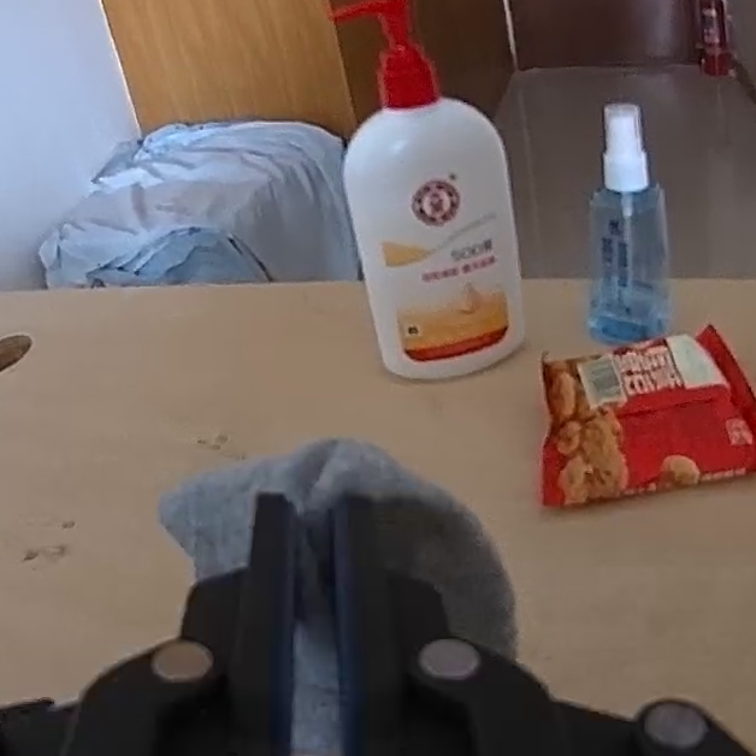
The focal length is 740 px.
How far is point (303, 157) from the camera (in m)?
1.529
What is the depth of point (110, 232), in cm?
142.9
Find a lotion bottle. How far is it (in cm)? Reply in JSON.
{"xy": [439, 254], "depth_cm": 34.9}
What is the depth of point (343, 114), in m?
1.619
